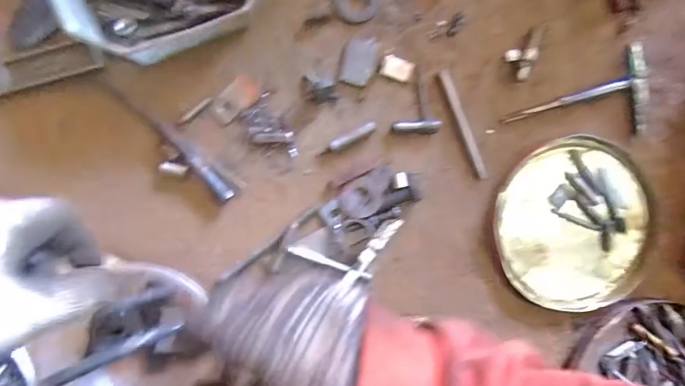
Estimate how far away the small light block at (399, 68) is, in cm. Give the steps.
Edges: (381, 62), (412, 74)
Physical size ~ 3.6 cm
Size in pixels = sqrt((412 - 381)**2 + (74 - 62)**2) = 33 px
Focal length ~ 390 px
Distance = focal length * physical size / size in pixels = 390 * 3.6 / 33 = 42.5 cm
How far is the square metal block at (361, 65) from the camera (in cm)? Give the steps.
Edges: (359, 38), (359, 87)
Physical size ~ 5.0 cm
Size in pixels = 87 - 38 = 49 px
Distance = focal length * physical size / size in pixels = 390 * 5.0 / 49 = 39.8 cm
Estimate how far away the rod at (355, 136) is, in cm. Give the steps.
Edges: (329, 149), (376, 125)
Physical size ~ 5.6 cm
Size in pixels = sqrt((376 - 329)**2 + (149 - 125)**2) = 53 px
Distance = focal length * physical size / size in pixels = 390 * 5.6 / 53 = 41.2 cm
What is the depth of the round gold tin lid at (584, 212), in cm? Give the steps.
Edges: (574, 134), (574, 312)
Physical size ~ 20.0 cm
Size in pixels = 312 - 134 = 178 px
Distance = focal length * physical size / size in pixels = 390 * 20.0 / 178 = 43.8 cm
